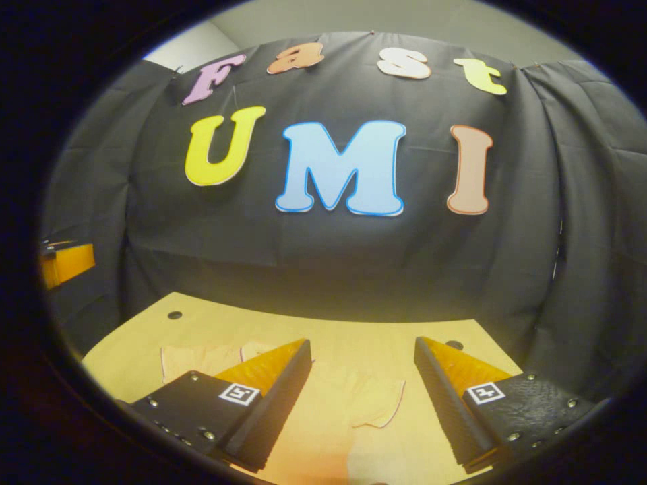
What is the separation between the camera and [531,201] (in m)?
0.463

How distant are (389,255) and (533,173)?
0.641 m

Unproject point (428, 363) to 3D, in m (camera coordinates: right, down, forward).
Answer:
(0.058, 0.081, 0.096)

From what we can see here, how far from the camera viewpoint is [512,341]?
47.7 centimetres

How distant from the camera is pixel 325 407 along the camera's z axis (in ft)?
0.962

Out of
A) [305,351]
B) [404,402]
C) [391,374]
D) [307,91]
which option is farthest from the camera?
[307,91]

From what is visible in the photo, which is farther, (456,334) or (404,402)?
(456,334)

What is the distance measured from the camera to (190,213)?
672 millimetres

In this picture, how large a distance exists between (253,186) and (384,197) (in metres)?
0.397

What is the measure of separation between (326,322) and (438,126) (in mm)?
793

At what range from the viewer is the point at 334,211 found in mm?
599

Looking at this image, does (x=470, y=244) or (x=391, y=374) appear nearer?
(x=391, y=374)

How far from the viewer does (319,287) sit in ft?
2.093

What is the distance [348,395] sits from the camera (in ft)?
1.074

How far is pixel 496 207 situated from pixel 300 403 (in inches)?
31.12

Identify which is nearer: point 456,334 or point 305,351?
point 305,351

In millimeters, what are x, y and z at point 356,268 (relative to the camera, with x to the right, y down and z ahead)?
(93, 85, 610)

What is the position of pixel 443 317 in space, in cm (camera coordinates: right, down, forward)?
(38.9, 28.7, 59.6)

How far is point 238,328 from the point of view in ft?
1.869

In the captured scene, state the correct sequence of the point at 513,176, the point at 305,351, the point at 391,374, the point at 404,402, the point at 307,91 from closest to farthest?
the point at 305,351 < the point at 404,402 < the point at 391,374 < the point at 513,176 < the point at 307,91

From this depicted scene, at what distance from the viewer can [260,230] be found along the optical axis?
2.087 ft

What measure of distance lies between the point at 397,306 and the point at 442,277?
0.175 m

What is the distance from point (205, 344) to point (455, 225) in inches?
31.79
